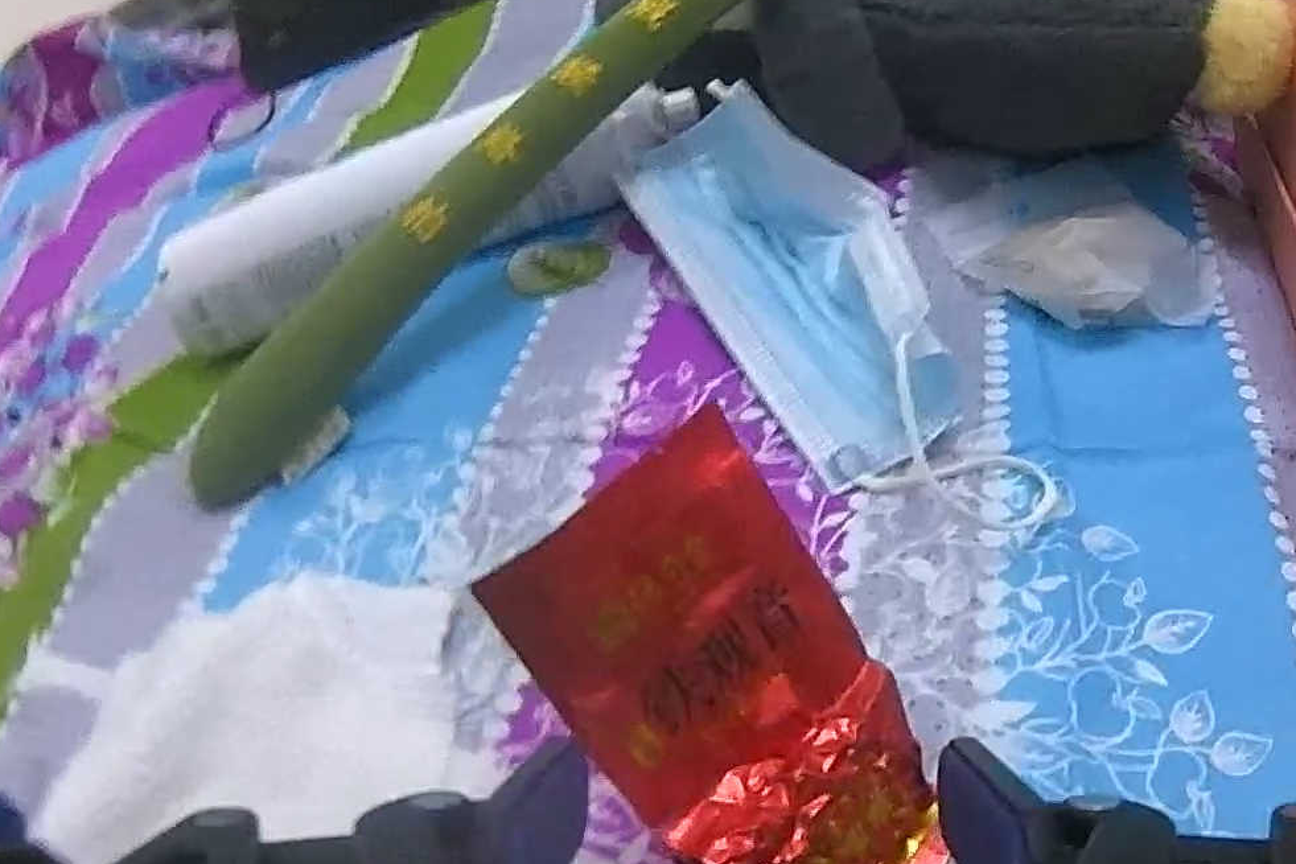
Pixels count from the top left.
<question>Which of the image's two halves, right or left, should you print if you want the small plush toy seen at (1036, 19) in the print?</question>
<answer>right</answer>
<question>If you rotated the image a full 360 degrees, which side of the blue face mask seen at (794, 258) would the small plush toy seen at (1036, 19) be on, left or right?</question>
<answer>right</answer>
